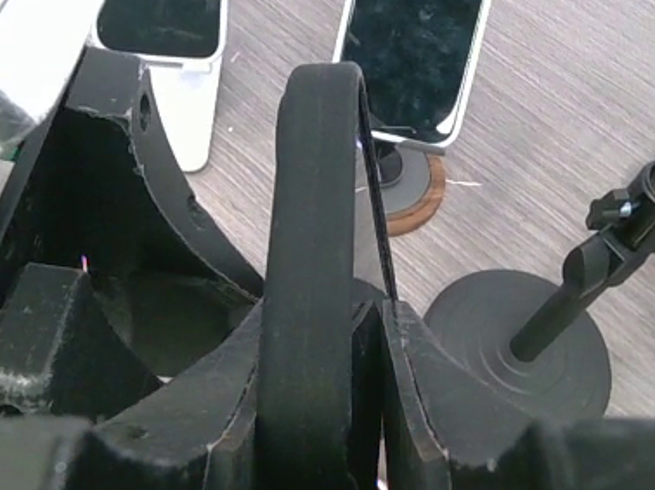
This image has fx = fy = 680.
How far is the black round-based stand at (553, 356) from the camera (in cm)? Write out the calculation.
Real size ≈ 10.6 cm
Edges: (453, 283), (609, 398)
Size in the image = √((609 − 453)² + (398 − 283)²) = 194 px
Distance from the camera = focal length × real size / size in the image = 680 × 10.6 / 194 = 37.2 cm
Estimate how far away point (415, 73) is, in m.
0.36
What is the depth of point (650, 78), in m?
0.53
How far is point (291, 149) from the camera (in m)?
0.11
